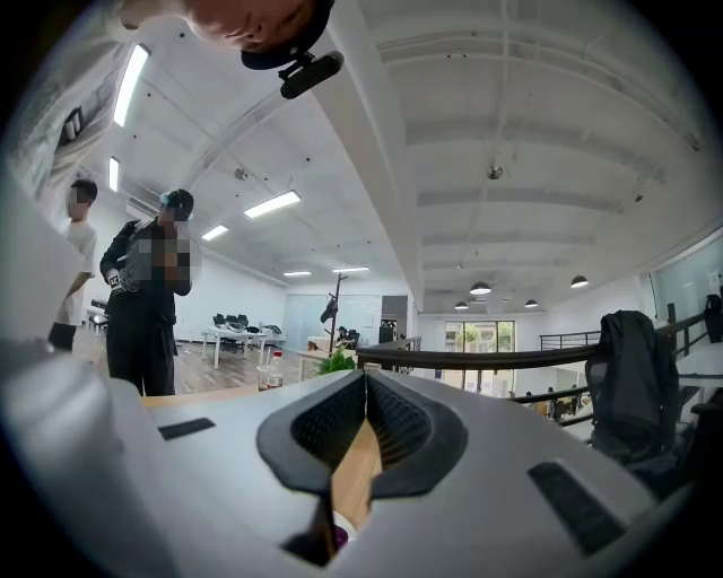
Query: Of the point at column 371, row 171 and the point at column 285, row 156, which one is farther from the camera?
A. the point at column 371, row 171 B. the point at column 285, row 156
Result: B
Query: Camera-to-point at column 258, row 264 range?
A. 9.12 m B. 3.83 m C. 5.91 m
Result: C
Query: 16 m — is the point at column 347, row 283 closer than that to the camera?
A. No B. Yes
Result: B
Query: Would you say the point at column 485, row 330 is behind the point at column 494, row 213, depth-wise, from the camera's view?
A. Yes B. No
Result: A
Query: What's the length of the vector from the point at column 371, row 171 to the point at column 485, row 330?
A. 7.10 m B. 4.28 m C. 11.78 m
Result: A
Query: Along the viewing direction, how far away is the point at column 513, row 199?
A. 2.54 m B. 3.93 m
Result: A
